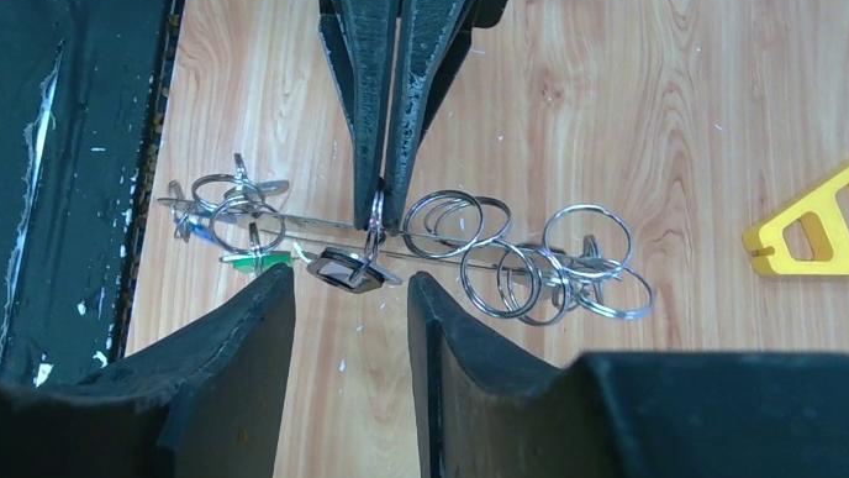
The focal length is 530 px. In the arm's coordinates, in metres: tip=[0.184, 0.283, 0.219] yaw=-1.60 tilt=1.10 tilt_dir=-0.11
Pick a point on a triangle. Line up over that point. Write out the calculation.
Triangle: at (836, 261)
Where the gripper would land: (319, 308)
Error right in the picture: about 0.367 m
Error up in the picture: about 0.032 m
Picture right, in the arm's axes = (cos(yaw), sin(yaw)) = (cos(-1.60), sin(-1.60)) = (-0.029, -1.000)
Picture up, in the arm's axes = (-sin(yaw), cos(yaw)) = (1.000, -0.029)
Move = error right * picture right + error up * picture up = 0.367 * (-0.029, -1.000) + 0.032 * (1.000, -0.029) = (0.021, -0.368) m
New position = tip + move = (0.184, 0.283) + (0.021, -0.368) = (0.205, -0.085) m
Length of the move = sqrt(0.021^2 + (-0.368)^2) = 0.369 m
Lined up before moving (within 0.02 m)? 0.369 >= 0.02, so no
